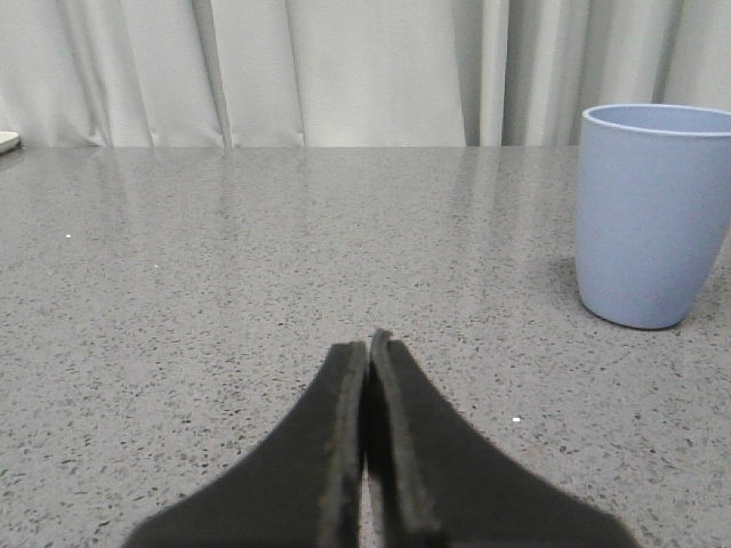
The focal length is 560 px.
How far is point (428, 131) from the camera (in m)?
0.673
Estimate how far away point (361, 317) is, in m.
0.306
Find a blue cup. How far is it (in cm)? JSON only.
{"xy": [653, 194], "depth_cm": 25.5}
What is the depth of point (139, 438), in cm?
22.2
